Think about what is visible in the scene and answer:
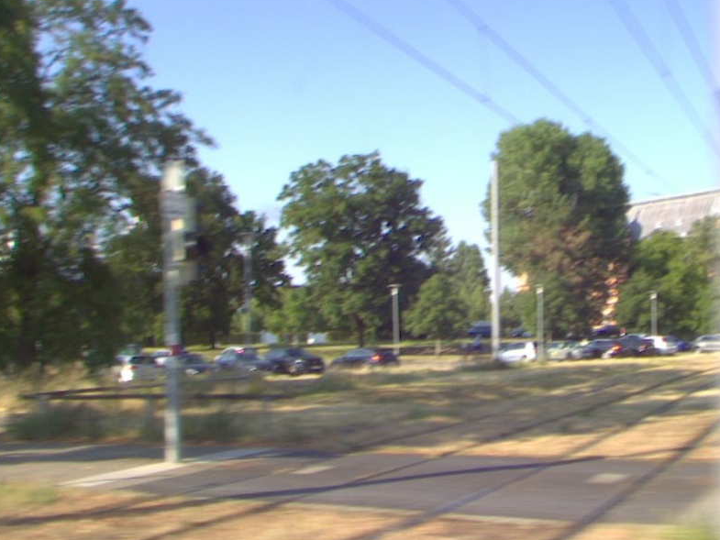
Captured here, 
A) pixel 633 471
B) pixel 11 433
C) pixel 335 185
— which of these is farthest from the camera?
pixel 335 185

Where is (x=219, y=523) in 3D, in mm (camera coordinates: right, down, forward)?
(-1224, 2159, 7996)

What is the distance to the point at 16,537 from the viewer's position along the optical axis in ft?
25.7

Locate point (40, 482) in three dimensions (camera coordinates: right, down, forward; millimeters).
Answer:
(-3709, 2421, 10911)

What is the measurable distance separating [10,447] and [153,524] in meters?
7.41

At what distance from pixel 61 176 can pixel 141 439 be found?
14.1 m

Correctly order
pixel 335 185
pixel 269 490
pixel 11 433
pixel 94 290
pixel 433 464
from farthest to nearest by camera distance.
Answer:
pixel 335 185, pixel 94 290, pixel 11 433, pixel 433 464, pixel 269 490

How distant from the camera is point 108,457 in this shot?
13276 mm

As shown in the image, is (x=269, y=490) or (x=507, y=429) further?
(x=507, y=429)

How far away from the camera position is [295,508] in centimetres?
880

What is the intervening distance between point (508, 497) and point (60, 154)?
2144cm

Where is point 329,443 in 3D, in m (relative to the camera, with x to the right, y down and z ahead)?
(-0.46, 2.62, 14.13)

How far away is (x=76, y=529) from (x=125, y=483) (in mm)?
2579

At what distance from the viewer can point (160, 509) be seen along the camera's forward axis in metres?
9.16

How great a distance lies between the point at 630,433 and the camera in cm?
1507

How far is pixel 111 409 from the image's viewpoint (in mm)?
18255

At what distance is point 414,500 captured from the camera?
351 inches

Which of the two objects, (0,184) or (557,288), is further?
(557,288)

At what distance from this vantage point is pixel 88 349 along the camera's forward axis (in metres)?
29.1

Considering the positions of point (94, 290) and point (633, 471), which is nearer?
point (633, 471)

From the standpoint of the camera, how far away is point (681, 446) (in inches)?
509

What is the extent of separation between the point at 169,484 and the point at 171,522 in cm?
212

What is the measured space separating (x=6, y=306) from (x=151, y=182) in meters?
6.20
